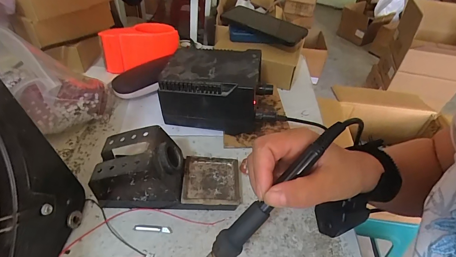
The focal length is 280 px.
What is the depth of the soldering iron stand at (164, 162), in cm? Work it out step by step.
Endpoints: (88, 183), (240, 187)
True span: about 18.3 cm
Apparent span = sqrt((240 - 88)^2 + (187 - 183)^2) = 152 px
Distance = focal length * true span / apparent span = 280 * 18.3 / 152 = 33.7 cm
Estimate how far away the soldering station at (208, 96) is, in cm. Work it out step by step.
Endpoints: (157, 91), (272, 91)
True span: about 18.2 cm
Apparent span = 272 - 157 = 115 px
Distance = focal length * true span / apparent span = 280 * 18.2 / 115 = 44.3 cm
